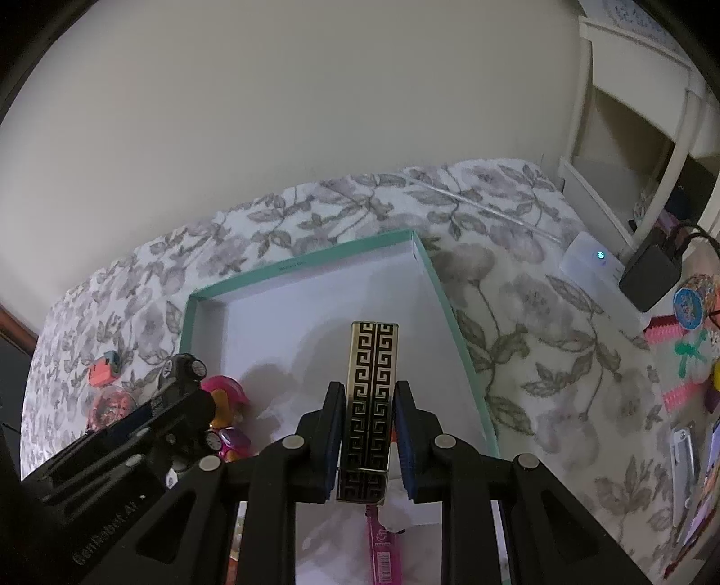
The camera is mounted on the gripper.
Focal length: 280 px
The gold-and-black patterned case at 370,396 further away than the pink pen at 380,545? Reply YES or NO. NO
